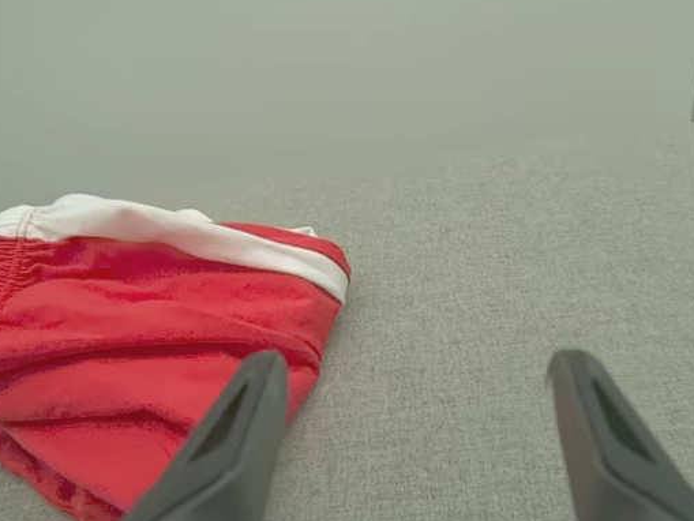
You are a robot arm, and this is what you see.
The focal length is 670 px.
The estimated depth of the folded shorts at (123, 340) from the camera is 23.6cm.
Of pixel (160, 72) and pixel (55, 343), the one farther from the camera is pixel (160, 72).
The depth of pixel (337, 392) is 26.4cm.
